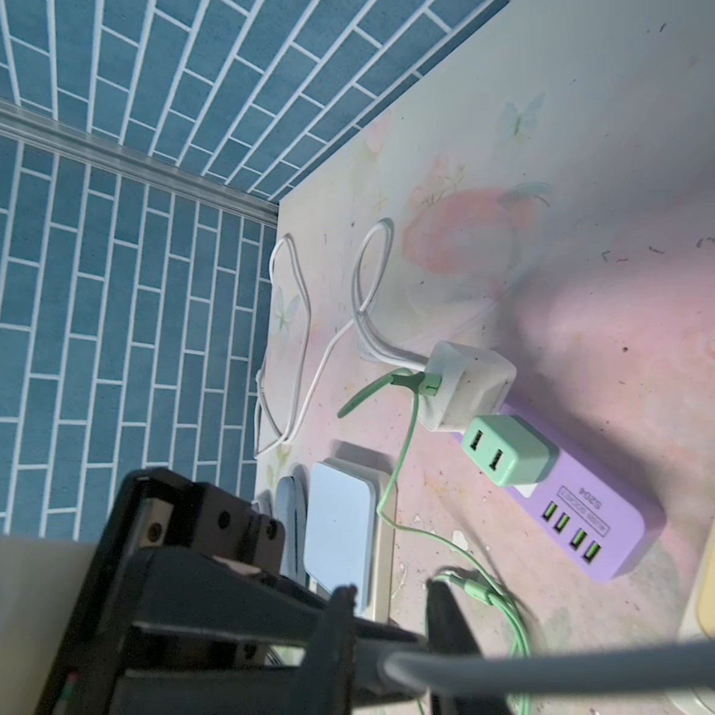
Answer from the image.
Q: left or right for the square white charger block
Reply in plain English.
A: The square white charger block lies to the gripper's left.
Q: Which direction and how far sideways to align the fingertips with the purple USB hub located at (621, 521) (meters)? Reply in plain English.
A: The lateral shift required before the jaws line up with the purple USB hub is 0.134 m right.
Q: how far do I still have to push forward to be even with the plug located at (505, 447)
Measure in meters. Reply in plain English.
A: Projected onto the approach axis, the distance from the fingertips to the plug located at (505, 447) comes to 0.133 m.
Q: sideways offset the plug located at (505, 447) vs gripper
Measure in meters. Reply in plain English.
A: Measured sideways from the fingers, the position of the plug located at (505, 447) is 0.072 m right.
